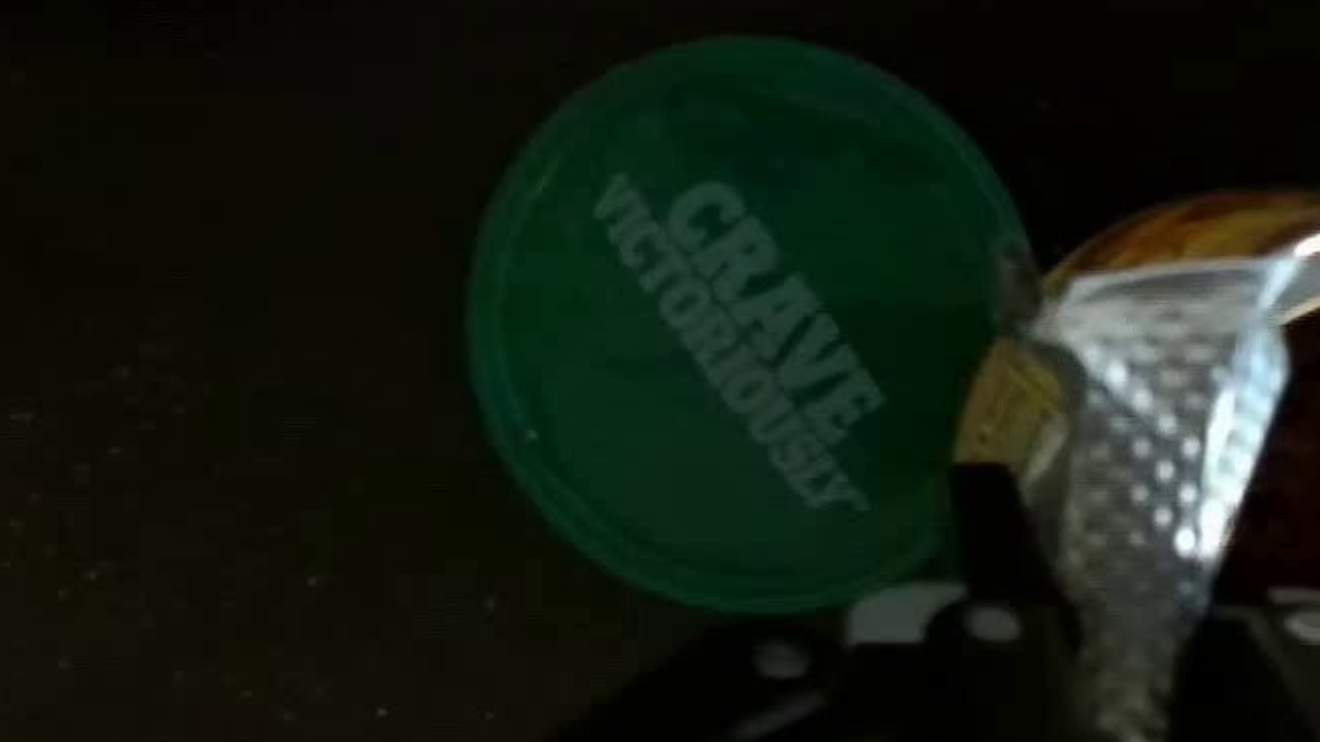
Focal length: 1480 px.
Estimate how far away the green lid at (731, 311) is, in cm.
22.6
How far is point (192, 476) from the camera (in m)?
0.248
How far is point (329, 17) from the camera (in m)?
0.231
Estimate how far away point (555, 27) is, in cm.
22.6
